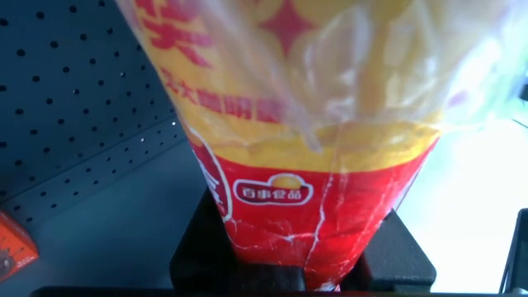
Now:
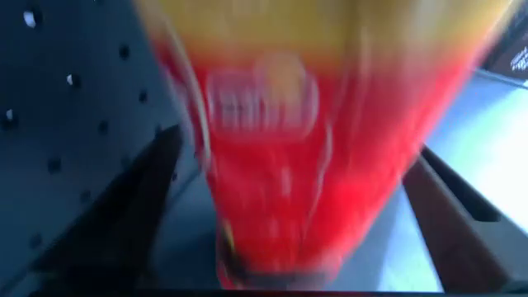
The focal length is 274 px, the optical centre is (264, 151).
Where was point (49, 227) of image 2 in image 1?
[159, 117]
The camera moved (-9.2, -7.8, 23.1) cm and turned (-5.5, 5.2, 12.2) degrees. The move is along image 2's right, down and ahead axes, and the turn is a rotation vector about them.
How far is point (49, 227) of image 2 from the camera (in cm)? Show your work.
Same point in image 1: (159, 117)
Lens distortion: small
With the camera's turn undone = (159, 117) rotated by (5.5, -5.2, -12.2) degrees = (120, 115)
Disparity in y = 115 - 227 = -112 px
Pixels from centre = 115 - 151 = -36 px
Depth = (focal length · move down - pixels from centre · move ahead) / disparity = (274 · (-7.8) - (-36) · 23.1) / (-112) = (-2137.2 - (-831.6)) / (-112) = -1305.6 / (-112) = 11.7 cm
